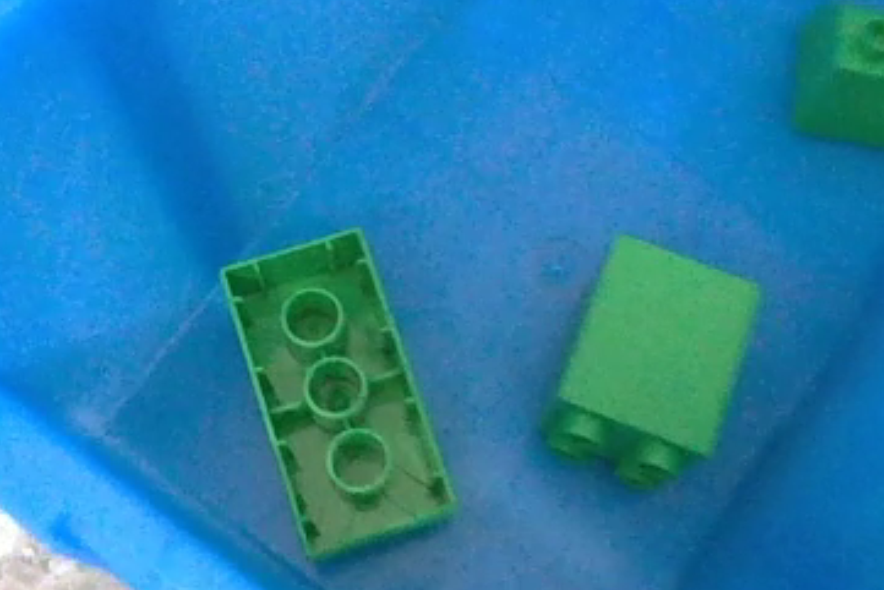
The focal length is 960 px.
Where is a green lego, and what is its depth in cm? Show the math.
Location: (344, 417)
Endpoints: (288, 251), (384, 537)
Apparent span = sqrt((384 - 288)**2 + (537 - 251)**2) = 302 px
Real span ~ 6.3 cm
Distance = focal length * real span / apparent span = 960 * 6.3 / 302 = 20.0 cm
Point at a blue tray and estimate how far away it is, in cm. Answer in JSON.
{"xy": [468, 15], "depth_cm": 24.7}
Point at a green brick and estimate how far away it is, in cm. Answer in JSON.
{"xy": [882, 77], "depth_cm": 21.6}
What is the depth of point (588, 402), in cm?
18.7
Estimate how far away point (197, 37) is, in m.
0.158
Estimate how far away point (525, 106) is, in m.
0.241
